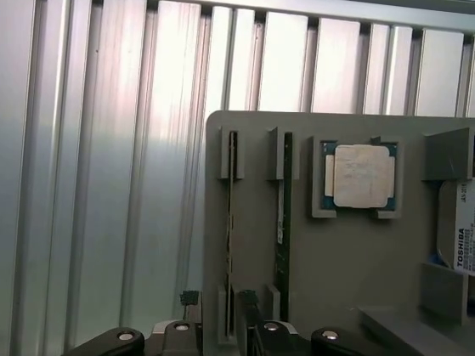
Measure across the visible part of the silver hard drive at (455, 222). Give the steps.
True size ≈ 5.9 cm
Opposite edges: (455, 181), (455, 269)
Size in pixels = 269 - 181 = 88 px
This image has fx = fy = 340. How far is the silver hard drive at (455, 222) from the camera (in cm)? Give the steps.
Depth = focal length × true size / size in pixels = 340 × 5.9 / 88 = 22.8 cm
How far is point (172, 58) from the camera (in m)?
0.246
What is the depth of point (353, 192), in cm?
22.9
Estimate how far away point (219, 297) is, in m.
0.221
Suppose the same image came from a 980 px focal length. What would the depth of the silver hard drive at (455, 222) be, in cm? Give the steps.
Depth = focal length × true size / size in pixels = 980 × 5.9 / 88 = 65.7 cm
